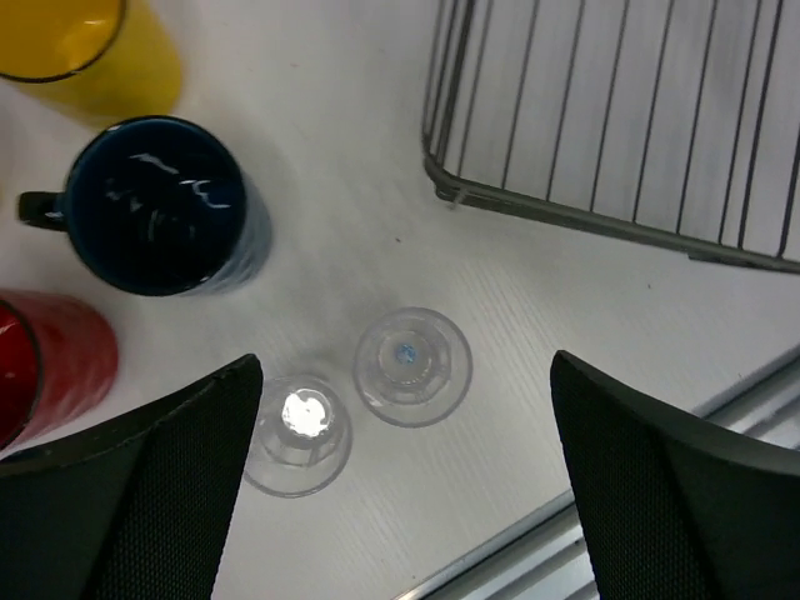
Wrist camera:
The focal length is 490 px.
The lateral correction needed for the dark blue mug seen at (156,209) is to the left.
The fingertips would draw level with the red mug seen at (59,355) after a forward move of 2 inches.
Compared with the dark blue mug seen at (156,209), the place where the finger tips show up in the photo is lower.
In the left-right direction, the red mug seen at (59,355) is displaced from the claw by 7 inches left.
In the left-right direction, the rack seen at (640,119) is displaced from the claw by 6 inches right.
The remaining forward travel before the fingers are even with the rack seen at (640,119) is 9 inches.
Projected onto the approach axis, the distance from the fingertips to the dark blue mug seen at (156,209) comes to 6 inches.
